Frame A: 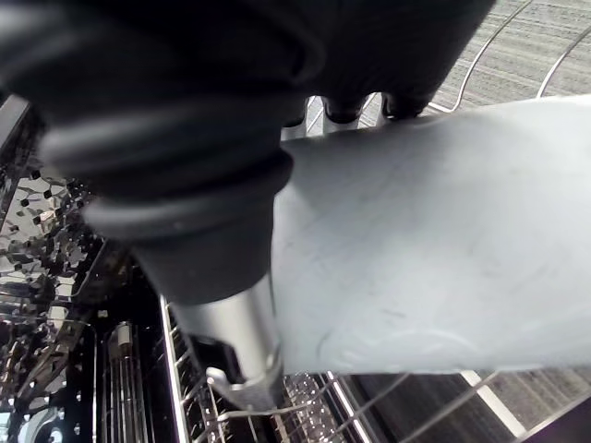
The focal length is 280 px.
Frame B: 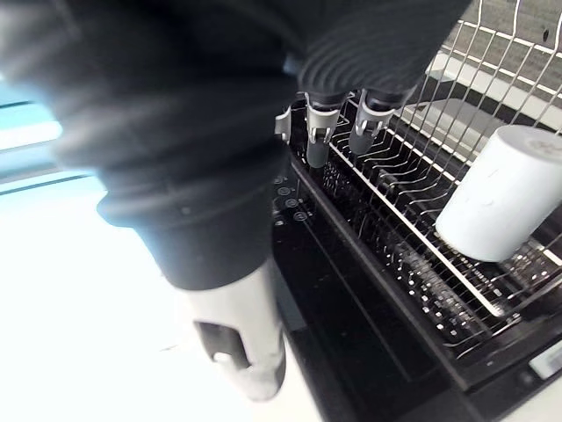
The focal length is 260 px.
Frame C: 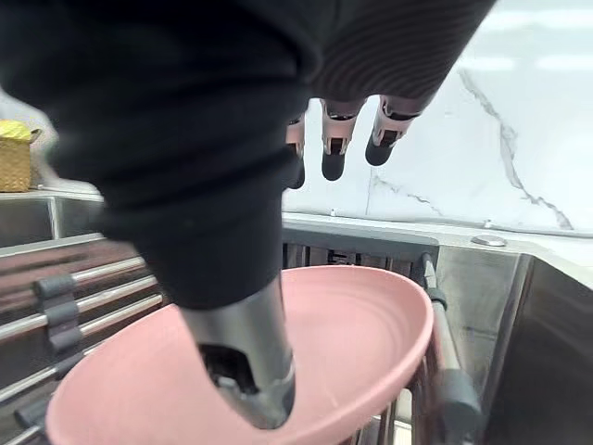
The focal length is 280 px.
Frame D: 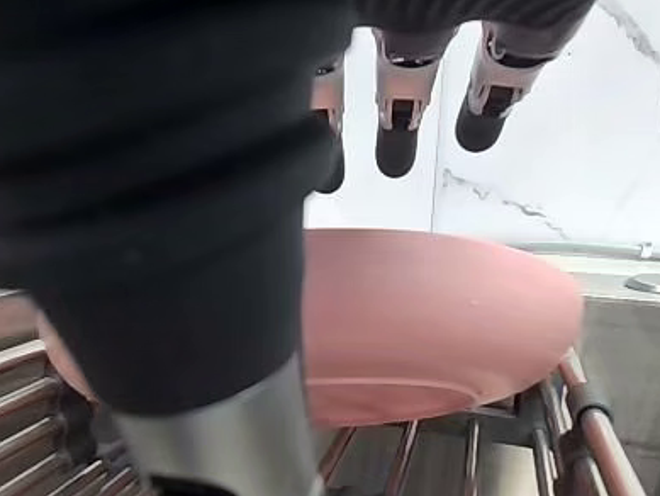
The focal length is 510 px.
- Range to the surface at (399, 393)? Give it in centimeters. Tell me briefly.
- The camera depth at the surface at (399, 393) is 10.8 centimetres.
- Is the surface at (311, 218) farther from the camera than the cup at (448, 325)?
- Yes
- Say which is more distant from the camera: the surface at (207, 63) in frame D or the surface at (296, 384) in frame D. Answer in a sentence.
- Comparing the surface at (207, 63) in frame D with the surface at (296, 384) in frame D, the object at greater depth is the surface at (296, 384) in frame D.
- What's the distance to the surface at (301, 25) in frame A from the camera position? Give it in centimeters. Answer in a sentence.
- The photo places the surface at (301, 25) in frame A at a depth of 4.5 centimetres.
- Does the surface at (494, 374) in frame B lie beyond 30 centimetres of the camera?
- No
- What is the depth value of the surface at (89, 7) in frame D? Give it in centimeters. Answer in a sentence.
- Looking through the camera, the surface at (89, 7) in frame D is about 4.1 centimetres away.
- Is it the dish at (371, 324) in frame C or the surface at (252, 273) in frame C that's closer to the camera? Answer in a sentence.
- Weighing the dish at (371, 324) in frame C against the surface at (252, 273) in frame C for camera distance, the nearer is the surface at (252, 273) in frame C.
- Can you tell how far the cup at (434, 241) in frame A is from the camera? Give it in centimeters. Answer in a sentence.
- In camera coordinates, the cup at (434, 241) in frame A has a depth of 7.5 centimetres.
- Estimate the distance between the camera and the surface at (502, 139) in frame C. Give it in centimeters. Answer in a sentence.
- Relative to the camera, the surface at (502, 139) in frame C sits at a depth of 34.1 centimetres.
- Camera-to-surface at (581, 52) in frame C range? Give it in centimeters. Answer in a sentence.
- The surface at (581, 52) in frame C lies at roughly 30.5 centimetres from the camera.
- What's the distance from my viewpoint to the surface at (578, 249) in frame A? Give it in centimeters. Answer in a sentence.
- From the lens, the surface at (578, 249) in frame A is about 6.6 centimetres away.
